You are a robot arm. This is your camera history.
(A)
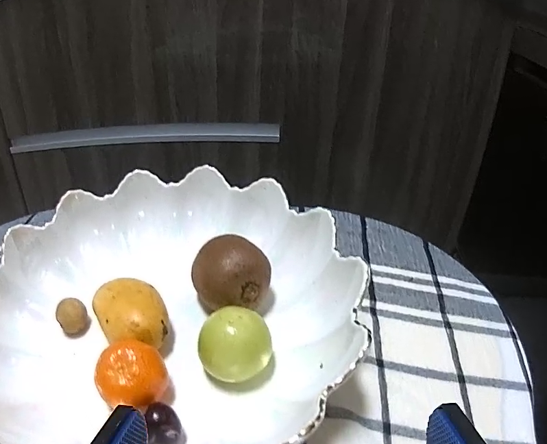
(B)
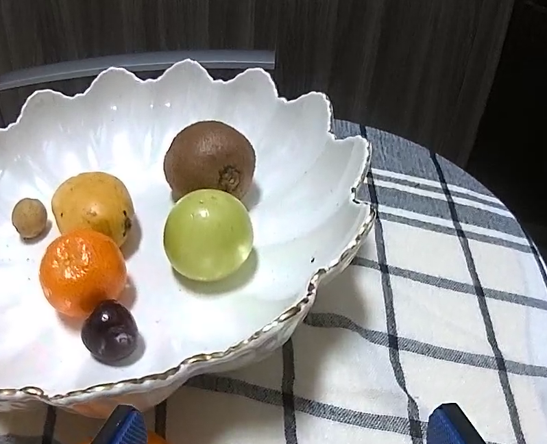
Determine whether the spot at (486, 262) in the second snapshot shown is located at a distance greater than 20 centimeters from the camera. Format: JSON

{"estimate": true}

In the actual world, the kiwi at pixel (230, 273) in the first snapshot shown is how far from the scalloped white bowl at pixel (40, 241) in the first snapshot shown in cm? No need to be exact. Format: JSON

{"estimate_cm": 17}

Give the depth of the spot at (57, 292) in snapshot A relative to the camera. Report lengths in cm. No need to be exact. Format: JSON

{"estimate_cm": 32}

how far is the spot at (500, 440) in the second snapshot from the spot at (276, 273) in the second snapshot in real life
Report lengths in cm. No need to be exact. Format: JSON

{"estimate_cm": 15}

